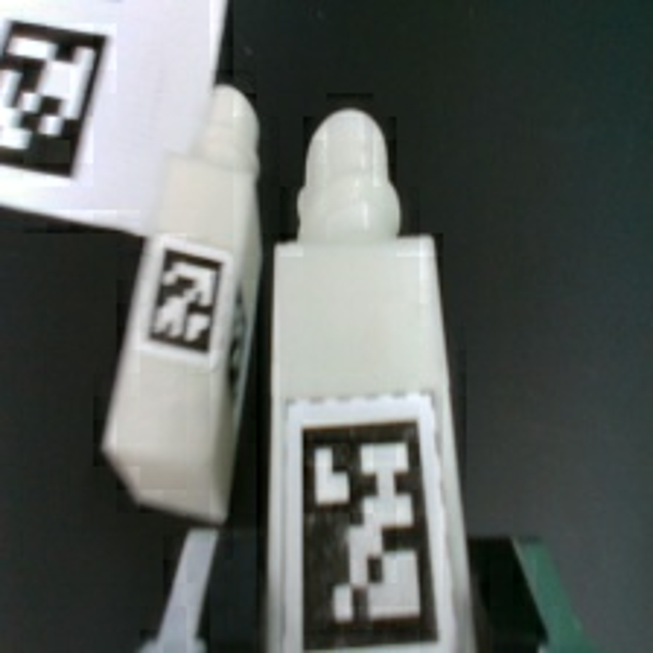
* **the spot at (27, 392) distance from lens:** 16 cm
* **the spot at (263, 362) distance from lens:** 17 cm
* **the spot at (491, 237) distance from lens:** 19 cm
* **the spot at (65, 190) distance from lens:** 18 cm
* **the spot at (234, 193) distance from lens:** 15 cm
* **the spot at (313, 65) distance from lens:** 21 cm
